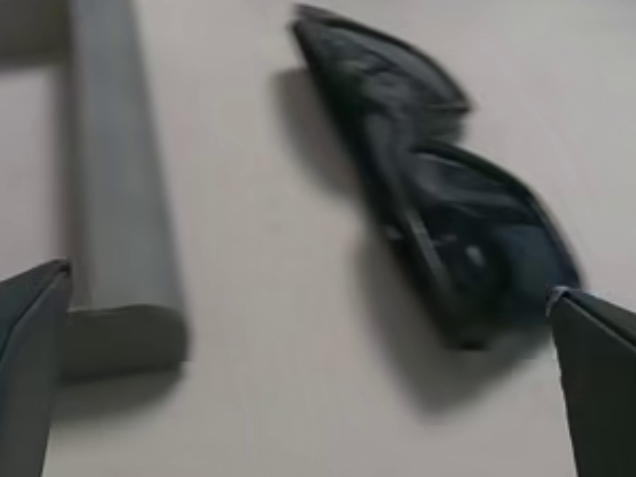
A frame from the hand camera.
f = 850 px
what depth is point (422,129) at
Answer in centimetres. 26.4
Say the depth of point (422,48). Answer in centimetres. 31.9
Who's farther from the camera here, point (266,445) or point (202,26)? point (202,26)
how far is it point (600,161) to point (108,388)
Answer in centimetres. 16.9
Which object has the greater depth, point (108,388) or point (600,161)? point (600,161)
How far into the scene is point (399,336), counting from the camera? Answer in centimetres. 22.5
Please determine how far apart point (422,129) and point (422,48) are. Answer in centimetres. 6.7
